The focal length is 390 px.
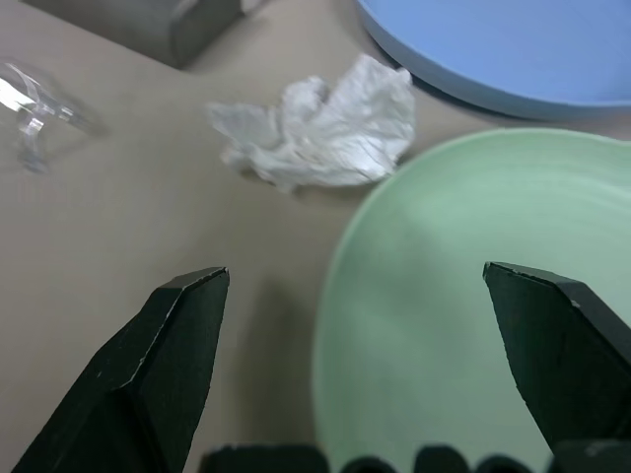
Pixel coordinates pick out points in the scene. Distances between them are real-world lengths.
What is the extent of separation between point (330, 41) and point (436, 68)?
6.7 centimetres

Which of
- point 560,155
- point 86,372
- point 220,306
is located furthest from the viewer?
point 560,155

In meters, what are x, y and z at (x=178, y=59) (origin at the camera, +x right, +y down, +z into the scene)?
(-0.059, -0.080, 0.174)

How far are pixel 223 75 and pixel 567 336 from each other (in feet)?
0.590

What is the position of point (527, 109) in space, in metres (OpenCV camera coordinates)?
(0.098, -0.058, 0.174)

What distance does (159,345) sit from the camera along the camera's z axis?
0.214 ft

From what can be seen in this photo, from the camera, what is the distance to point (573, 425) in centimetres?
7.0

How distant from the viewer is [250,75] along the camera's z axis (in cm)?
19.3

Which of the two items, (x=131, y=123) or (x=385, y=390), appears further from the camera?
(x=131, y=123)

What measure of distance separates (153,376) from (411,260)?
10.4 centimetres

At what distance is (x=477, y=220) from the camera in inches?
6.14

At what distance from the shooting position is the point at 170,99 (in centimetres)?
18.3

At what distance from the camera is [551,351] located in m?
0.076

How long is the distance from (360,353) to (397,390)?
0.016 meters

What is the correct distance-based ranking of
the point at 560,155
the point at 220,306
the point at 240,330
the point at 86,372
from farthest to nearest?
the point at 560,155 → the point at 240,330 → the point at 220,306 → the point at 86,372

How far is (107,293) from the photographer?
0.446 ft

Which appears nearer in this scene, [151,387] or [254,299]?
[151,387]

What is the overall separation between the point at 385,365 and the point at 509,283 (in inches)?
1.94

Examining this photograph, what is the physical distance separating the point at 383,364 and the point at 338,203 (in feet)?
0.210

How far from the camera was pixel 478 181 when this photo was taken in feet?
0.522

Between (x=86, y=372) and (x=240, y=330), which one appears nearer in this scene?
(x=86, y=372)

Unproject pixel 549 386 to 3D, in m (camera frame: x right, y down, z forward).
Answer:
(0.047, 0.030, 0.076)

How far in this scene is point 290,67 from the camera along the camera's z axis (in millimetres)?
199
